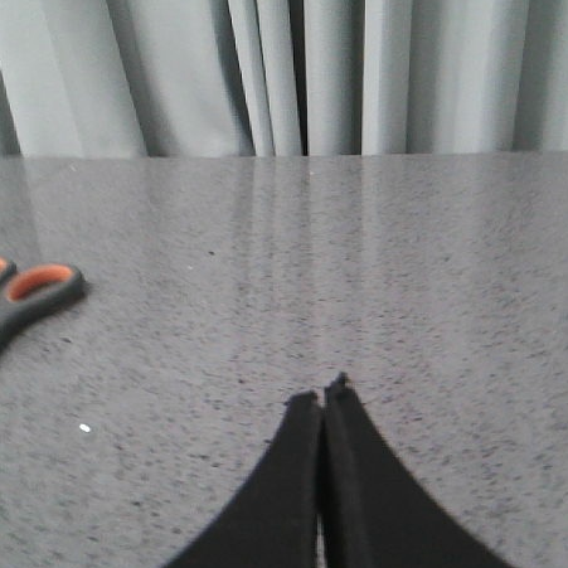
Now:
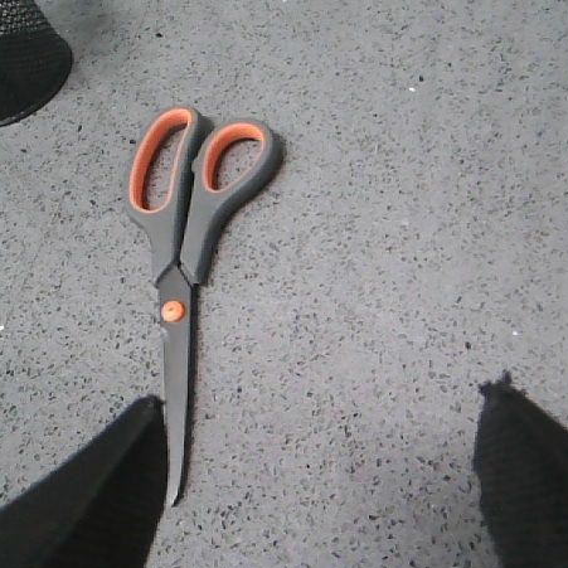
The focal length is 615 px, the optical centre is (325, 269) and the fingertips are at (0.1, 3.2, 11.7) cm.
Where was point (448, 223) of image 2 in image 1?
[229, 318]
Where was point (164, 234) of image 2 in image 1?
out of view
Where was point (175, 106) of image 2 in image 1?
out of view
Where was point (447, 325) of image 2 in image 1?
[224, 371]
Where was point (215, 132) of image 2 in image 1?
[26, 271]
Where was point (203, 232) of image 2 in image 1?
out of view
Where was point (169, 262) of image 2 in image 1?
out of view
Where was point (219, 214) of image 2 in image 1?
[15, 317]
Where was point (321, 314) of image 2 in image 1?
[106, 375]
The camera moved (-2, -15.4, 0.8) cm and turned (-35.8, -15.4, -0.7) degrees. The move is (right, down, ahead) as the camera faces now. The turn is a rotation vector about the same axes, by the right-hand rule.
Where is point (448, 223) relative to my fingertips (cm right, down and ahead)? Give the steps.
Match in image 1: (229, 318)
Lens distortion: small
Without the rotation = (229, 318) rotated by (35.8, 15.4, 0.7) degrees = (401, -106)
Shift in y = -106 - 223 = -329 px
Pixels from centre = -106 - 269 = -375 px
Depth = (focal length * move down - pixels from centre * move ahead) / shift = (615 * (-15.4) - (-375) * 0.8) / (-329) = (-9471 - (-300)) / (-329) = -9171 / (-329) = 27.9 cm
Right of the camera = (x - centre x) * depth / focal length = (448 - 325) * 27.9 / 615 = 5.6 cm
Down from the camera = (y - centre y) * depth / focal length = (223 - 269) * 27.9 / 615 = -2.1 cm
From the fingertips = (right, down, depth) - fingertips = (5.6, -2.1, 27.9) - (0.1, 3.2, 11.7) = (5.5, -5.3, 16.2) cm
Would the fingertips close on that exact spot? no
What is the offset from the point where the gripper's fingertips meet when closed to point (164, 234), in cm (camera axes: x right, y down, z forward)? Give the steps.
Match in image 1: out of view, so can't triangulate
Depth by eye ~ 29.3 cm
Right of the camera = (x - centre x) * depth / focal length = (164 - 325) * 29.3 / 615 = -7.7 cm
Down from the camera = (y - centre y) * depth / focal length = (234 - 269) * 29.3 / 615 = -1.7 cm
From the fingertips = (right, down, depth) - fingertips = (-7.7, -1.7, 29.3) - (0.1, 3.2, 11.7) = (-7.8, -4.9, 17.6) cm
Would the fingertips close on that exact spot? no
